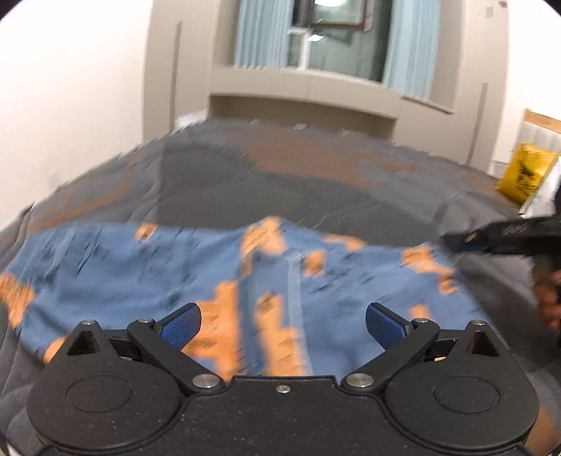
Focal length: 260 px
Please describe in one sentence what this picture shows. The picture shows a crumpled blue and orange patterned cloth lying on a bed with a dark grey surface and a pale headboard, with black gripper jaws in the foreground and part of another dark device at the right edge.
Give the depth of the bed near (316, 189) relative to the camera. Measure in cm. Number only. 46.5
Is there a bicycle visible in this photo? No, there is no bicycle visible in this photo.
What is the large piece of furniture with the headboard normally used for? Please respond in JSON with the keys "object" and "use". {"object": "bed", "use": "sleeping and resting"}
